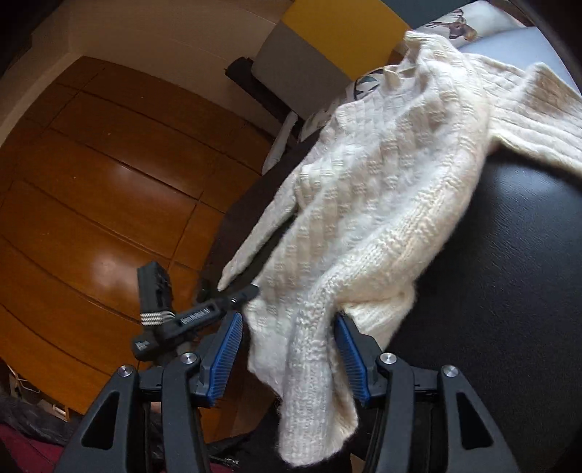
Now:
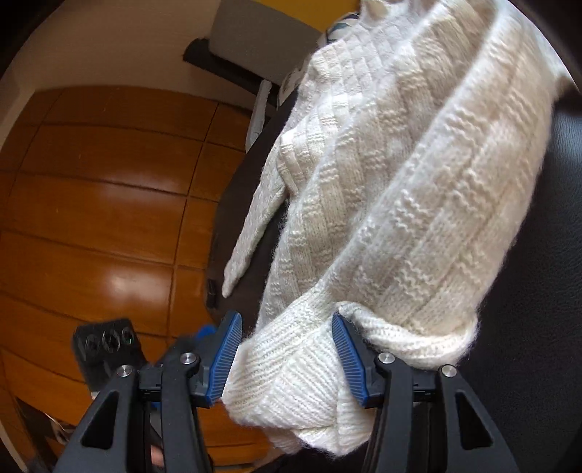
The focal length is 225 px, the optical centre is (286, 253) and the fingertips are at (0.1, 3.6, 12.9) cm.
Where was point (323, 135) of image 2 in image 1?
[332, 172]
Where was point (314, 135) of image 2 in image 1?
[325, 171]
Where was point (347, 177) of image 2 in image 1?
[342, 197]
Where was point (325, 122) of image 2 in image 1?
[335, 163]
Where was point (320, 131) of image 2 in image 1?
[330, 169]
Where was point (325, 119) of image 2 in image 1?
[335, 161]
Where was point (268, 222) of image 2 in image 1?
[275, 230]
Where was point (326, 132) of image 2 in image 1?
[334, 170]
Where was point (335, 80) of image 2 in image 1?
[349, 133]
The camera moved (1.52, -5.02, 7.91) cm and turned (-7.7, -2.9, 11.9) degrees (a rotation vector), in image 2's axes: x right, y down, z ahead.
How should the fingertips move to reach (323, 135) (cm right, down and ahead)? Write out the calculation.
Match in image 1: (332, 172)
Lens distortion: too large to triangulate
Depth by eye ≈ 19.6 cm
Right of the camera ≈ 3.7 cm
Down from the camera ≈ -11.5 cm
Offset = (right, down, depth) − fingertips = (3.7, -11.5, 19.6) − (0.1, 3.6, 12.9) = (3.6, -15.1, 6.7) cm
Would the fingertips close on that exact spot? no
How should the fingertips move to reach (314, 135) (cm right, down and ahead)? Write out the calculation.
Match in image 1: (325, 171)
Lens distortion: too large to triangulate
Depth by eye ≈ 20.1 cm
Right of the camera ≈ 2.8 cm
Down from the camera ≈ -11.8 cm
Offset = (right, down, depth) − fingertips = (2.8, -11.8, 20.1) − (0.1, 3.6, 12.9) = (2.7, -15.4, 7.2) cm
Would the fingertips close on that exact spot? no
